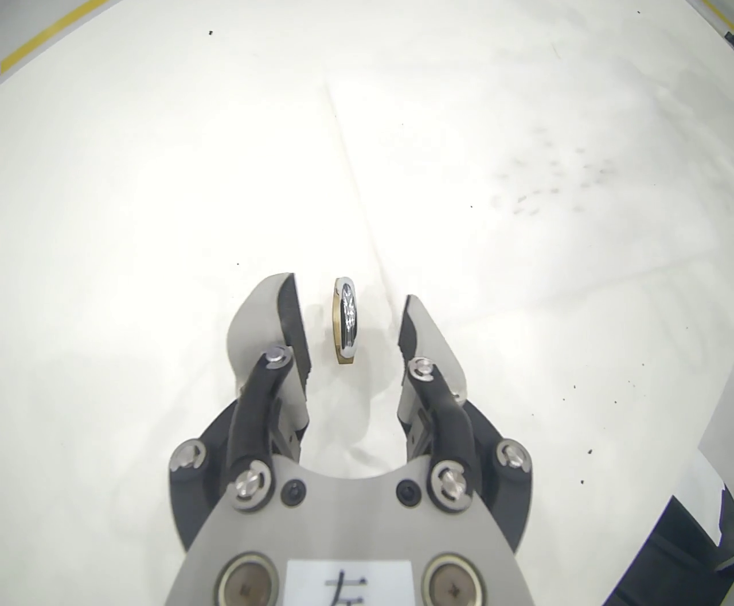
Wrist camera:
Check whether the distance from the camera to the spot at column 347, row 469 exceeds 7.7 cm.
Yes

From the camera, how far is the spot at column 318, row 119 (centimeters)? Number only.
19.3

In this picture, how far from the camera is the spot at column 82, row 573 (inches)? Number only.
5.3

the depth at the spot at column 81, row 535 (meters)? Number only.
0.139

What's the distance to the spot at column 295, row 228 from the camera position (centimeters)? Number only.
17.9

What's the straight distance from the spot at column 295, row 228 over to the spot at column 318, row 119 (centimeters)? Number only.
8.6

